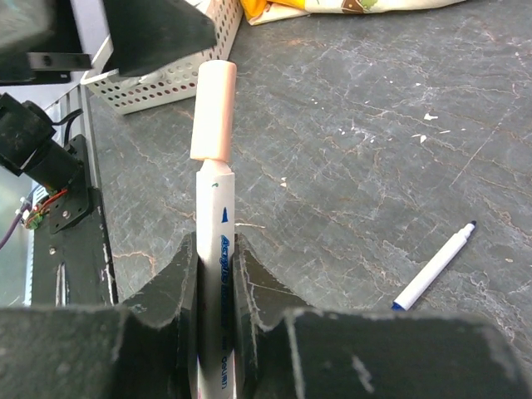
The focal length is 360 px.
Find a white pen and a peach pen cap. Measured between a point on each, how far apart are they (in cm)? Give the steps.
White pen: at (214, 216), depth: about 11.3 cm
Peach pen cap: at (215, 108), depth: about 11.0 cm
Difference across the image: about 3.3 cm
Depth difference = 11.3 - 11.0 = 0.3 cm
Distance = sqrt(difference across the image^2 + depth difference^2) = sqrt(3.3^2 + 0.3^2) = 3.3 cm
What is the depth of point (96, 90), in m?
0.55
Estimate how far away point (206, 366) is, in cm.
11.2
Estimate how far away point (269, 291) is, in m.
0.09
